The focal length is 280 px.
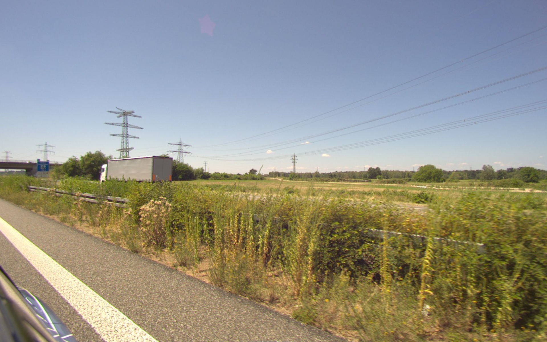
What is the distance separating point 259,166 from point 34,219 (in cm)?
947

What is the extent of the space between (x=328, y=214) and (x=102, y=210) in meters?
8.65

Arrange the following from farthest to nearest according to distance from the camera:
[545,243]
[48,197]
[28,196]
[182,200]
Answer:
[28,196] > [48,197] > [182,200] > [545,243]

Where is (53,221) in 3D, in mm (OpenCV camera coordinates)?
(-7043, 1620, 9279)

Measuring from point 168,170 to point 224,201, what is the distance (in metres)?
27.7

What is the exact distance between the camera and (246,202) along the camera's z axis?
6076 millimetres

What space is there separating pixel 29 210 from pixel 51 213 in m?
2.88

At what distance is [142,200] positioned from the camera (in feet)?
25.3

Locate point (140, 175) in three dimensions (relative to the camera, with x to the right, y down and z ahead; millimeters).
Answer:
(-15700, 649, 34692)

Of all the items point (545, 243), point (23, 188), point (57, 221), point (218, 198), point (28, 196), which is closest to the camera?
point (545, 243)

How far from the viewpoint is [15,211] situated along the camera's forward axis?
12154 mm

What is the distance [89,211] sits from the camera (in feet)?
32.8

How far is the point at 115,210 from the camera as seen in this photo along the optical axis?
9.65m

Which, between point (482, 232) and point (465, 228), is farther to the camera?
point (482, 232)

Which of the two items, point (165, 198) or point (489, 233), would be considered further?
point (165, 198)

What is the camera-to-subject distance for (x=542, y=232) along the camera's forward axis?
8.19ft

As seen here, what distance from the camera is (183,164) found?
33.2 meters

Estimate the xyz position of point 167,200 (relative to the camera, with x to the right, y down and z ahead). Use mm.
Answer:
(-2445, 715, 6821)

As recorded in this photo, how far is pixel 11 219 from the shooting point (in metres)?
9.79

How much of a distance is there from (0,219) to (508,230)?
44.3ft

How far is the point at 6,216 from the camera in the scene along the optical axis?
10378mm

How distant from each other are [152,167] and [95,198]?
77.3 ft

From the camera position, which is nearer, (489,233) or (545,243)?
(545,243)
